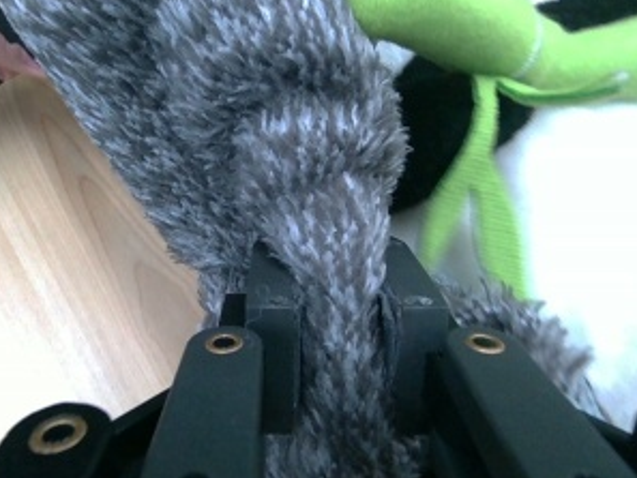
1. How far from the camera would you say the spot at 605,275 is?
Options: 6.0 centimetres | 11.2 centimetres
11.2 centimetres
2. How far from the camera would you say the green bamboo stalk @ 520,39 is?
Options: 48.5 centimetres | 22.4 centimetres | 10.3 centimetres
10.3 centimetres
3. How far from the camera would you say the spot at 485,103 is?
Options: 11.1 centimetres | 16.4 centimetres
11.1 centimetres
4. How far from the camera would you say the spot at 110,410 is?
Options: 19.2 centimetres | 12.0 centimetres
19.2 centimetres
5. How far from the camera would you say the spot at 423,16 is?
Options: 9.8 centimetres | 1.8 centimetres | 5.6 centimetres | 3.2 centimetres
9.8 centimetres
